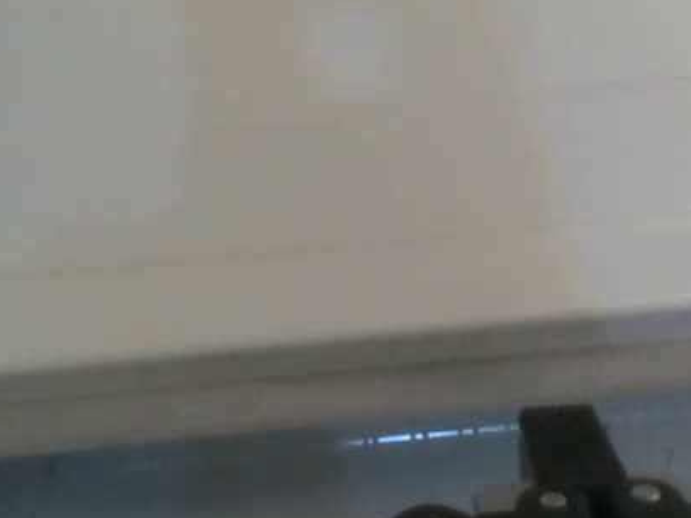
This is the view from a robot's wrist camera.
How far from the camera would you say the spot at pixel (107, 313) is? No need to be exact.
197 millimeters.
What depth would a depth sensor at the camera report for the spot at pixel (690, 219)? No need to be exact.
I'd estimate 205 millimeters.
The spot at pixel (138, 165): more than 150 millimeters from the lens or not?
yes
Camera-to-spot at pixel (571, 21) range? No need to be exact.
Depth: 227 millimeters.
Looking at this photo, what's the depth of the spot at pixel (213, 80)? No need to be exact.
Estimated at 221 millimeters.
